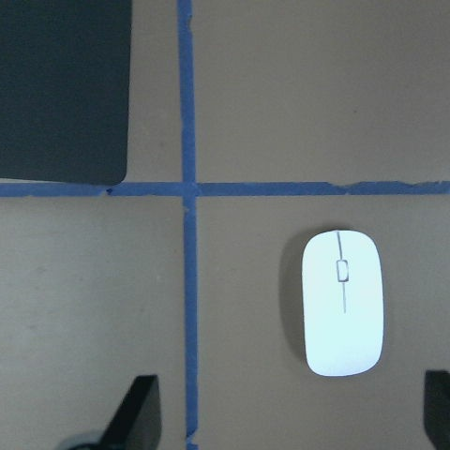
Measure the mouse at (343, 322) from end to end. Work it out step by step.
Real size ≈ 11.1 cm
Opposite edges: (340, 229), (345, 375)
Size in the image = √((345 - 340)² + (375 - 229)²) = 146 px
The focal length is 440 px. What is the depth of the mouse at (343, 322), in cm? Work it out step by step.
Distance from the camera = focal length · real size / size in the image = 440 · 11.1 / 146 = 33.5 cm
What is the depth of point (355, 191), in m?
0.32
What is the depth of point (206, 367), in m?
0.34
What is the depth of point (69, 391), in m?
0.34
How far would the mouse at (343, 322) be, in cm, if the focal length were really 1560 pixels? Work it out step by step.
Distance from the camera = focal length · real size / size in the image = 1560 · 11.1 / 146 = 118.6 cm
